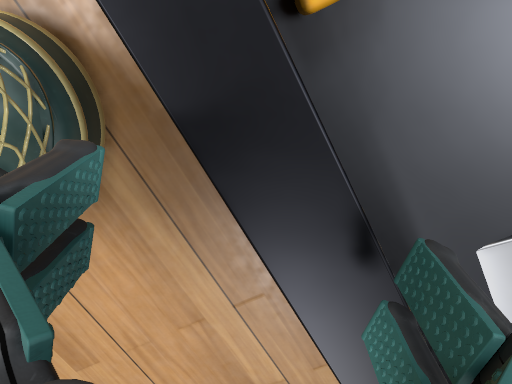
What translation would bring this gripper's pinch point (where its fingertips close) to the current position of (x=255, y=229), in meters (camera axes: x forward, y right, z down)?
(0.020, 0.003, -0.006)

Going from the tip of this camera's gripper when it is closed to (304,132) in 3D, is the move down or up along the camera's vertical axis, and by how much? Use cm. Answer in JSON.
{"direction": "up", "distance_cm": 4.5}

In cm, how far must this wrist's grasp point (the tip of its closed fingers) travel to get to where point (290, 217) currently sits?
2.7

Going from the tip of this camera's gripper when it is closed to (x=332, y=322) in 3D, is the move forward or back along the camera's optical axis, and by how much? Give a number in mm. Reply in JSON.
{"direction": "forward", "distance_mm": 40}

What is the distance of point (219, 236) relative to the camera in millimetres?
1249

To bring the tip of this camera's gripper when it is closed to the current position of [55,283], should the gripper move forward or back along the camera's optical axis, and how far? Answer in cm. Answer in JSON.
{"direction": "back", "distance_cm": 2.6}

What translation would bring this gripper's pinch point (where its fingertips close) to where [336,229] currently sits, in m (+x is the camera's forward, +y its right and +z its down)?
(0.019, 0.037, -0.007)

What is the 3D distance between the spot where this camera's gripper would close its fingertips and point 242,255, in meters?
1.164

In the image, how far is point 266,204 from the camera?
0.488ft

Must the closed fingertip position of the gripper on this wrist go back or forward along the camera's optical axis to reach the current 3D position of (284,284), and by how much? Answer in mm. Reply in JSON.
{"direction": "forward", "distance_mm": 31}

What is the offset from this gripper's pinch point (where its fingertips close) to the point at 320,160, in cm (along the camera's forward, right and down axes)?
(0.6, 2.8, -3.5)

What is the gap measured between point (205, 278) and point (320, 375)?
0.673m

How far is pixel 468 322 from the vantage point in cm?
9.7

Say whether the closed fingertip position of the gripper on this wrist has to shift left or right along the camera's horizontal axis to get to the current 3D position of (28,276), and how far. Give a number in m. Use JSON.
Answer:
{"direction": "left", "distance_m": 0.060}

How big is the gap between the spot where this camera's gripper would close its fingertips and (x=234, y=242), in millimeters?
1136

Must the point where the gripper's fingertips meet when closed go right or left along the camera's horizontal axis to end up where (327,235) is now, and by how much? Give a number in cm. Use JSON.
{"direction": "right", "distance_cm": 3.3}

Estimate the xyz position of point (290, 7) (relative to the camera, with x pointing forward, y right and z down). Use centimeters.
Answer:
(15.9, 1.5, -8.2)

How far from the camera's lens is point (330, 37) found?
6.44 inches

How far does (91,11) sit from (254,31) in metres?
1.050

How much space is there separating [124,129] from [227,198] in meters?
1.049
